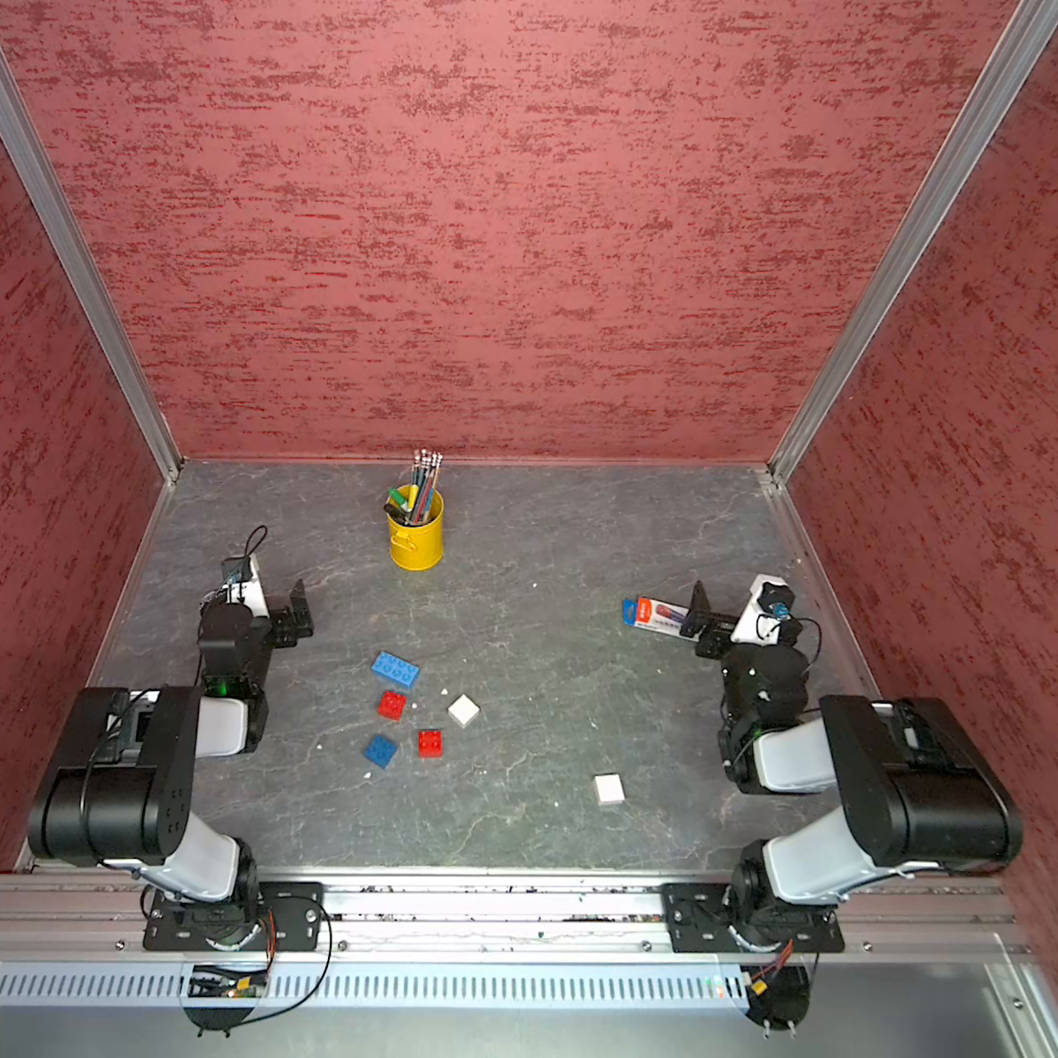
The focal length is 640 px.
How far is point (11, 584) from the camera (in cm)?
82.2
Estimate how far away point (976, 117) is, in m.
0.786
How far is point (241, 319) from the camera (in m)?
1.027
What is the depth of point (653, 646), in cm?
99.6
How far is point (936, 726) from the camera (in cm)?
50.8
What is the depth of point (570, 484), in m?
1.208
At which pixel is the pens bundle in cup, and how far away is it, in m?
(411, 505), 1.018 m
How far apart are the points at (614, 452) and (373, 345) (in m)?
0.508
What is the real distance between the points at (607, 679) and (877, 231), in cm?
75.9
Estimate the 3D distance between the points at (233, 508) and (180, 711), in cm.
72.1
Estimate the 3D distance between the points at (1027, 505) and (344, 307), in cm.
93.4
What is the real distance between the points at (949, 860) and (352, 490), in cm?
96.6
